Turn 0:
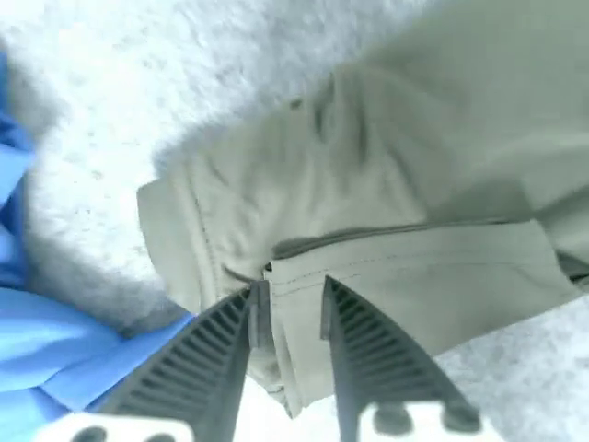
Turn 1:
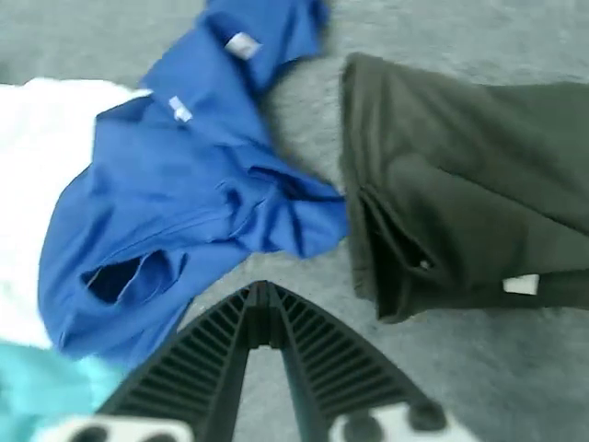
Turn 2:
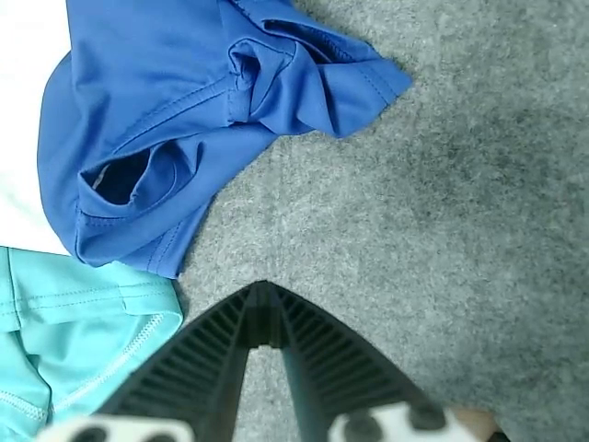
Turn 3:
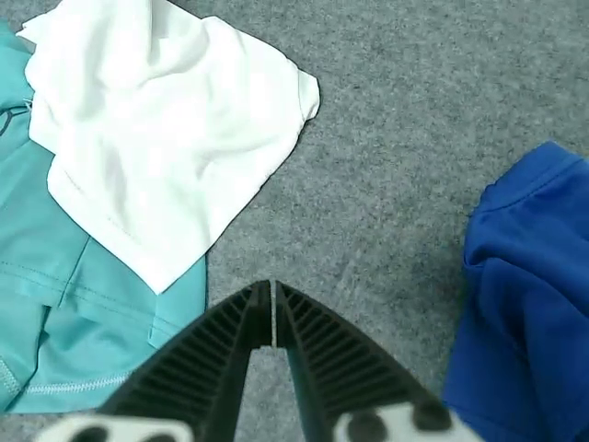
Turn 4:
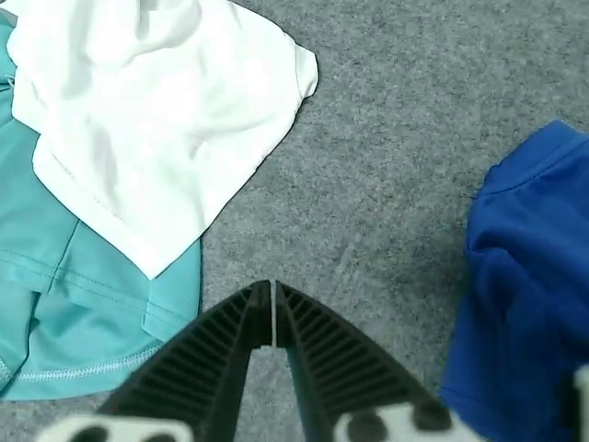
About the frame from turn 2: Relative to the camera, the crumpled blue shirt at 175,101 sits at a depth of 9.2 inches.
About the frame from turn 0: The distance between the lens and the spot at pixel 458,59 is 6.6 inches.
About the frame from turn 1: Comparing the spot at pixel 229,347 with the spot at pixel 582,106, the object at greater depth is the spot at pixel 582,106.
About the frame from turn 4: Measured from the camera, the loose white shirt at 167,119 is 10.9 inches away.
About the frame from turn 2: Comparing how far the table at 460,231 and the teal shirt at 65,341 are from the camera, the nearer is the table.
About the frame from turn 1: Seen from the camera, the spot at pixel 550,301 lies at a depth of 9.8 inches.
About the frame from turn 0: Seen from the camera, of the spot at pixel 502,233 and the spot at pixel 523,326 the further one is the spot at pixel 523,326.
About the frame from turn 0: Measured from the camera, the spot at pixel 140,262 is 8.0 inches away.
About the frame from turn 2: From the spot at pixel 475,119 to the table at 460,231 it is 2.4 inches.
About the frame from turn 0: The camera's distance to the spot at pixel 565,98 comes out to 6.8 inches.
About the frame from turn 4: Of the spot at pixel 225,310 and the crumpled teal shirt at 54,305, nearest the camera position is the spot at pixel 225,310.
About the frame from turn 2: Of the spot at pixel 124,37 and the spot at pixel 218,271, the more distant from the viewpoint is the spot at pixel 218,271.
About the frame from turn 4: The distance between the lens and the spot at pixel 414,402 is 3.1 inches.
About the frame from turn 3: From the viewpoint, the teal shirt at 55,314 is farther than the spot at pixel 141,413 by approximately 7.5 inches.
